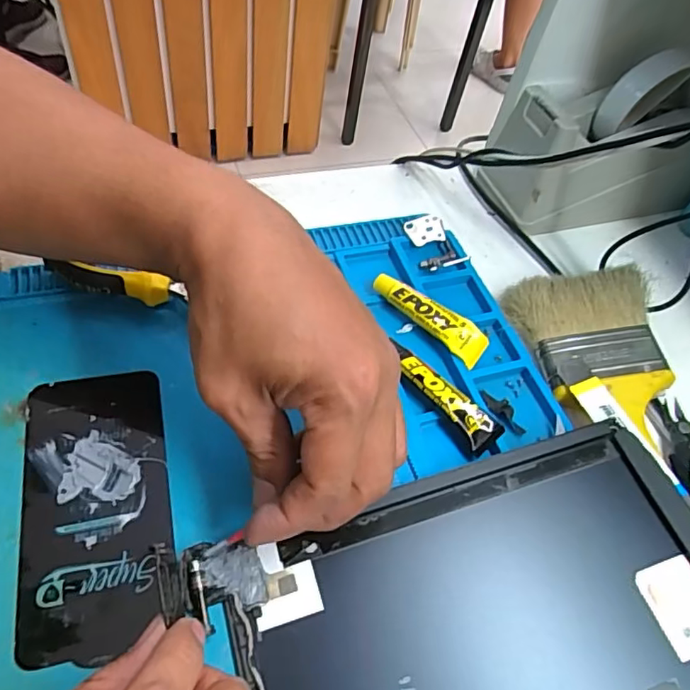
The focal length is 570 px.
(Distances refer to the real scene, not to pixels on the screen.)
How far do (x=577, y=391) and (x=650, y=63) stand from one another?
10.07 inches

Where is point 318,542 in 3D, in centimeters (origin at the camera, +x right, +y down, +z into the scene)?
(-1.3, 9.7, 27.9)

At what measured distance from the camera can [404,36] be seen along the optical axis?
6.159 feet

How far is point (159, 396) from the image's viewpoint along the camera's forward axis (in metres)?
0.32

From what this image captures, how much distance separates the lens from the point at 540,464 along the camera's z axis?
1.009ft

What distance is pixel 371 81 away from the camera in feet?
6.30

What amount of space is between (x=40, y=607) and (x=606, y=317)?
0.35 m

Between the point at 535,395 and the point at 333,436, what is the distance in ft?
0.60

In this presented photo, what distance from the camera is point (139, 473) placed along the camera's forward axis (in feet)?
0.96

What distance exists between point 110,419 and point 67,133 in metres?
0.15

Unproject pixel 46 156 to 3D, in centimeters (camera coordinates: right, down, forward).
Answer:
(-13.0, -8.2, 24.7)

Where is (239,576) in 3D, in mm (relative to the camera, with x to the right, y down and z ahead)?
(-50, 108, 265)

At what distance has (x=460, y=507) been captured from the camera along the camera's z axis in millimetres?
292

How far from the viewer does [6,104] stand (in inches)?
9.89

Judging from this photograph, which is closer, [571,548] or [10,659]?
[10,659]

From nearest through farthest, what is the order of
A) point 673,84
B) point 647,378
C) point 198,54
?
point 647,378 < point 673,84 < point 198,54

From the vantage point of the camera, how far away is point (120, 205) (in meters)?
0.24

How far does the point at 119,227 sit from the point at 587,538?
272mm

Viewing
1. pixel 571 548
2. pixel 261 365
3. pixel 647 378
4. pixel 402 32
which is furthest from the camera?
pixel 402 32

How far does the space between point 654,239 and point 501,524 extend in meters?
0.30

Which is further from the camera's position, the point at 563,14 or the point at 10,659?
the point at 563,14

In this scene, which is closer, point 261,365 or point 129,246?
point 261,365

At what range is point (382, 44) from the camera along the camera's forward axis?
202.0 cm
